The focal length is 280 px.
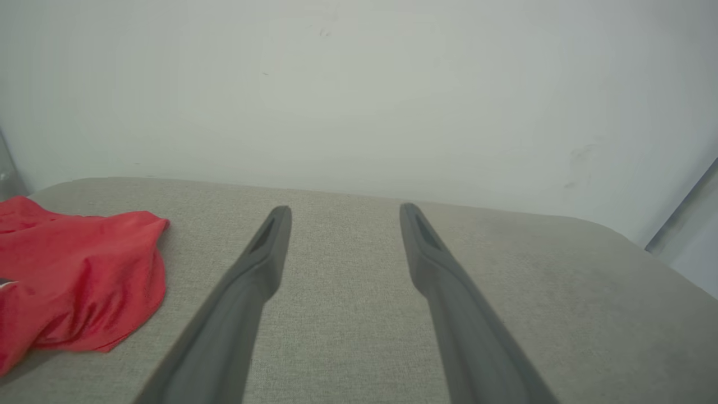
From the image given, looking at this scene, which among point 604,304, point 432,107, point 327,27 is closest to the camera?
point 604,304

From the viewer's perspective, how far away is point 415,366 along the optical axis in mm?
228

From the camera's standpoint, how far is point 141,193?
0.391 meters

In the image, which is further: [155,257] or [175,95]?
[175,95]

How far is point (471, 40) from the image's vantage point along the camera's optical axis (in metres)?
0.564

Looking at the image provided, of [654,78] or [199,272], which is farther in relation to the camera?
[654,78]

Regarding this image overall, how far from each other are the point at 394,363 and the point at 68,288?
0.253 m

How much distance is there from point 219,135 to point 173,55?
168mm

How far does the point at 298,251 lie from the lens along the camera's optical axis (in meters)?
0.326

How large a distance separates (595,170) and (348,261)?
33.09 inches

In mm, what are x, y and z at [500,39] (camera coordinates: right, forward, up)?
(305, 570, 327)

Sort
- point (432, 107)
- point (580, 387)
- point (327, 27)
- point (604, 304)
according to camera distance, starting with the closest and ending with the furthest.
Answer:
1. point (580, 387)
2. point (604, 304)
3. point (327, 27)
4. point (432, 107)

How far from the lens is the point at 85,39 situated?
477mm

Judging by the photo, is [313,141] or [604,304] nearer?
[604,304]

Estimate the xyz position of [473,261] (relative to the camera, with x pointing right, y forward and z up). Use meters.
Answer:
(0.158, 0.367, -0.093)

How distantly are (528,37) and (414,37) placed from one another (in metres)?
0.258

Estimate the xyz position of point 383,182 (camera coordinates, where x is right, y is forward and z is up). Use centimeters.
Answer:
(6.7, 69.2, 2.8)

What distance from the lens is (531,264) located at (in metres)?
0.385

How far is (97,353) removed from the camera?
19.2 cm

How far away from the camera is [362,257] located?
334mm

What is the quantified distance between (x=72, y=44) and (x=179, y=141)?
0.246 m

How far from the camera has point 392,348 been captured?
0.238 m

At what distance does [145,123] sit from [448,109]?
2.160 feet
